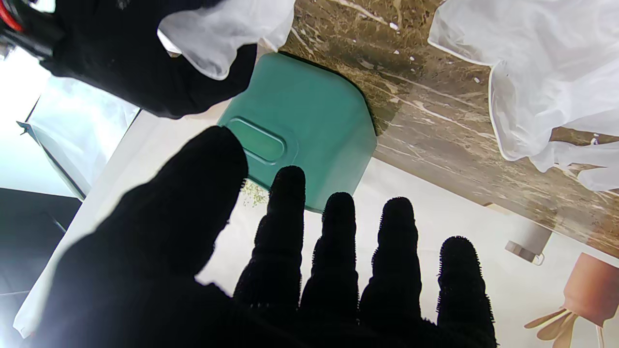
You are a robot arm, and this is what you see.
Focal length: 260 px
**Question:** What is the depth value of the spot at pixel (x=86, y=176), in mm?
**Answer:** Its depth is about 1880 mm.

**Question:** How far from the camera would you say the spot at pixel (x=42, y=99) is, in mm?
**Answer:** Somewhere near 1870 mm.

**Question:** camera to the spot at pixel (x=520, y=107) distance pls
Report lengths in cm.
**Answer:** 13.6 cm or so.

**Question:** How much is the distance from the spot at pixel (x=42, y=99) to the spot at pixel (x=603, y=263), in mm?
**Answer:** Approximately 2916 mm.

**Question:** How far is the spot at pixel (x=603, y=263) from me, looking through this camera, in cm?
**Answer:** The camera is 42.8 cm from the spot at pixel (x=603, y=263).

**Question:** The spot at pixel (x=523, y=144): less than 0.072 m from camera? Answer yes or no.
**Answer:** No.

